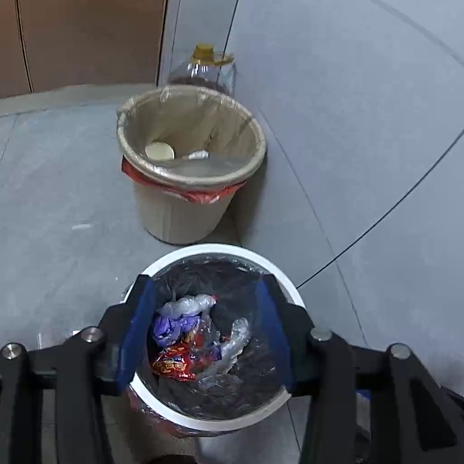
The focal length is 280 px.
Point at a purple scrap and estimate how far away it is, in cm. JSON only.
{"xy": [167, 325], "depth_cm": 40.9}
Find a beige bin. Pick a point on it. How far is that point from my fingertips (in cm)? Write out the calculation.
Where the fingertips would meet: pixel (205, 280), depth ~ 13.1 cm
Beige bin: pixel (190, 170), depth ~ 43.0 cm
Forward = object depth - fingertip depth = 43.0 - 13.1 = 29.9 cm
Right of the fingertips ~ -2.5 cm
Down from the fingertips ~ -9.3 cm
Distance = sqrt(forward**2 + right**2 + down**2) = sqrt(29.9**2 + (-2.5)**2 + (-9.3)**2) = 31.4 cm
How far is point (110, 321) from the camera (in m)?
0.08
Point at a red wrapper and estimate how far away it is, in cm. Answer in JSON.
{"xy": [174, 366], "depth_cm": 38.6}
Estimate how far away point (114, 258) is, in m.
0.60
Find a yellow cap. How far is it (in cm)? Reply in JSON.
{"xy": [206, 61], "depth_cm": 57.2}
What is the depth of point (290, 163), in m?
0.45
